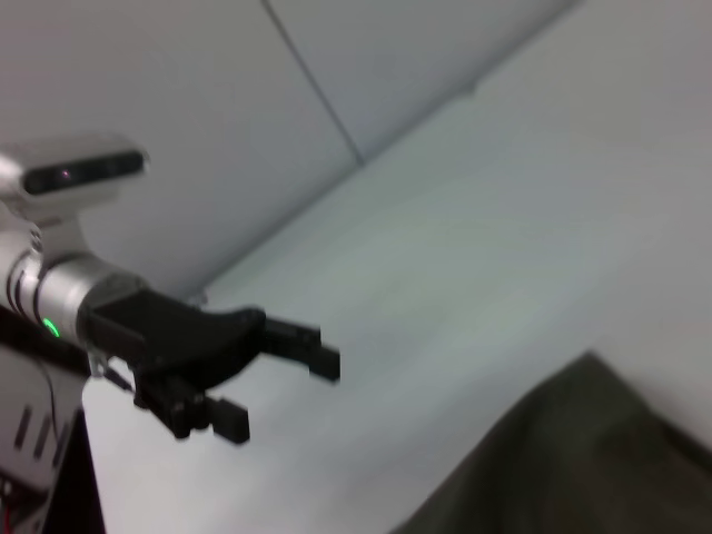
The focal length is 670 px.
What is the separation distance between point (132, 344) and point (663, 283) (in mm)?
358

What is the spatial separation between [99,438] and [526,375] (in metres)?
0.448

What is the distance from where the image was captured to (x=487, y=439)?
415 mm

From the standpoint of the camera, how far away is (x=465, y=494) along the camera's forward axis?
0.396 m

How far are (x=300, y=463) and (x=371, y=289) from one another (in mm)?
182

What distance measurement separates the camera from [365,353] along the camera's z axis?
0.582 meters

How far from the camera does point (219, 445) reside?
1.943 ft

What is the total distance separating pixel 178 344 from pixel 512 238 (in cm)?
34.0

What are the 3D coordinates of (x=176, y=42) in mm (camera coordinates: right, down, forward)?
(-196, -239, 716)

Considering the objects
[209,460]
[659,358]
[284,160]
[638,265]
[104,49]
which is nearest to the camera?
[659,358]

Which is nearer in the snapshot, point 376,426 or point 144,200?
point 376,426

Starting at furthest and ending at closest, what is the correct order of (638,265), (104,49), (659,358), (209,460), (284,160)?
(284,160) → (104,49) → (209,460) → (638,265) → (659,358)

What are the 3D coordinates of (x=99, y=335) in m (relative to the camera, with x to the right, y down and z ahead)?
(-0.147, 0.037, 0.379)

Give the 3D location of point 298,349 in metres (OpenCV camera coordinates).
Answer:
(-0.037, 0.046, 0.389)

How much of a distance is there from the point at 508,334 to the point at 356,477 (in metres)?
0.157

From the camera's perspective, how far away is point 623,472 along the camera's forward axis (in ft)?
1.282

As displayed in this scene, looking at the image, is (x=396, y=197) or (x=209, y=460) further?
(x=396, y=197)

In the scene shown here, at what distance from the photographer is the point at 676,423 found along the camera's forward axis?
400 millimetres

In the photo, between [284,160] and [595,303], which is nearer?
[595,303]

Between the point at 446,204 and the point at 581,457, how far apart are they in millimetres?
334

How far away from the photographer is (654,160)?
0.579 metres

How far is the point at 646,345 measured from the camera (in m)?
0.451

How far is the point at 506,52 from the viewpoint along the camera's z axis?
87.4 centimetres
